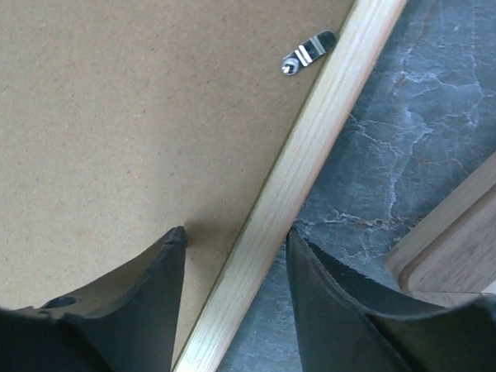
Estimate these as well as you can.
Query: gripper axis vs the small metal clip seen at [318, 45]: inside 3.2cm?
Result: nope
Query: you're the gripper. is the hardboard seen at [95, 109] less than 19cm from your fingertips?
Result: yep
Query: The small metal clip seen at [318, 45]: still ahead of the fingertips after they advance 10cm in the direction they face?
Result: nope
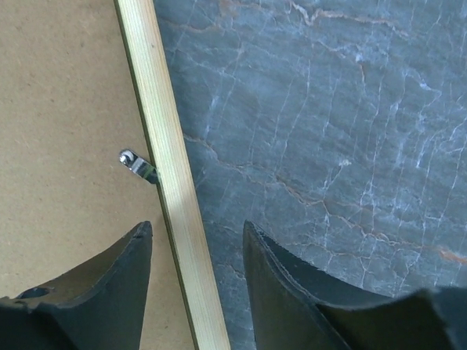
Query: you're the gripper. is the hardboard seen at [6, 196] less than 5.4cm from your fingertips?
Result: nope
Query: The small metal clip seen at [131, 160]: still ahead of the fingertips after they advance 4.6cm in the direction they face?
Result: nope
